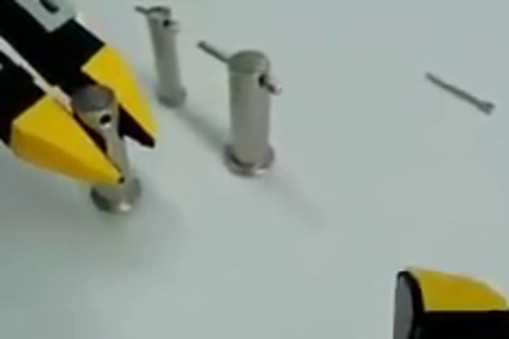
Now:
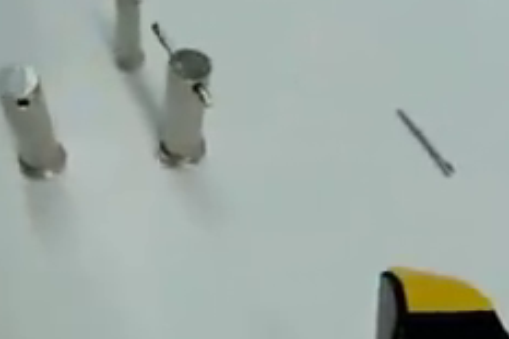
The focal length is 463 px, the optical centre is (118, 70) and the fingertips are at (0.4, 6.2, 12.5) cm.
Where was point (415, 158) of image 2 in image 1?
[454, 107]
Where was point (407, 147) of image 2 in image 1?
[444, 101]
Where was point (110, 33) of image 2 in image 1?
[150, 75]
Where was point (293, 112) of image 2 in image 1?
[338, 102]
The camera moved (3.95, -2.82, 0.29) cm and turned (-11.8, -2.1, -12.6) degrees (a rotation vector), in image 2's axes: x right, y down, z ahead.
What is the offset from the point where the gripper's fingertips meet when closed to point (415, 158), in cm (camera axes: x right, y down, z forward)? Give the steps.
Same point in image 1: (454, 107)
Lens distortion: too large to triangulate
Depth: about 22.2 cm
Right of the camera: about 16.9 cm
Down from the camera: about 5.0 cm
Offset = (right, down, depth) - fingertips = (16.9, 5.0, 22.2) - (0.4, 6.2, 12.5) = (16.5, -1.2, 9.7) cm
Between the fingers? no
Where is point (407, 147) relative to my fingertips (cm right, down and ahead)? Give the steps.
Same point in image 1: (444, 101)
Lens distortion: too large to triangulate
Depth: about 22.7 cm
Right of the camera: about 16.6 cm
Down from the camera: about 4.4 cm
Offset = (right, down, depth) - fingertips = (16.6, 4.4, 22.7) - (0.4, 6.2, 12.5) = (16.2, -1.8, 10.2) cm
Between the fingers? no
